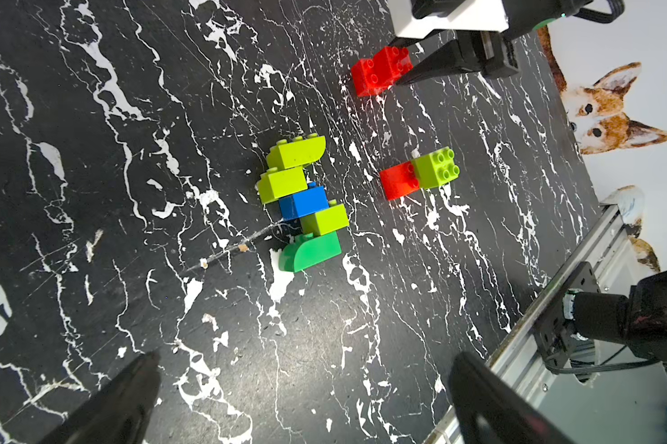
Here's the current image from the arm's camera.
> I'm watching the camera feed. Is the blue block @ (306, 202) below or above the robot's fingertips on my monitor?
Above.
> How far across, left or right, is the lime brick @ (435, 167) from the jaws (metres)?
Right by 0.124 metres.
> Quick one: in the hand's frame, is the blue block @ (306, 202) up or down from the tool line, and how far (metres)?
Down by 0.026 metres.
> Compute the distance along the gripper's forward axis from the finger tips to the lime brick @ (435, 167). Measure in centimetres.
Approximately 20.9 centimetres.
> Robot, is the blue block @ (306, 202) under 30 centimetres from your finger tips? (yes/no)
Yes.
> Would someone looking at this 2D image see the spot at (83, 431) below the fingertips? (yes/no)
Yes.
